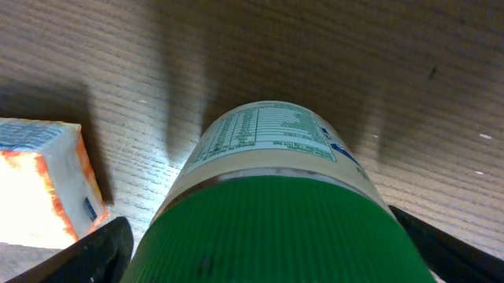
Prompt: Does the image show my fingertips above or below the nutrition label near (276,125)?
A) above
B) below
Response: B

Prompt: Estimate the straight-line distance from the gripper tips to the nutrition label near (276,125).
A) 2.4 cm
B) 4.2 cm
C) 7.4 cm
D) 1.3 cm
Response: B

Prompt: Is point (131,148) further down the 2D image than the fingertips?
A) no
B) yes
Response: A

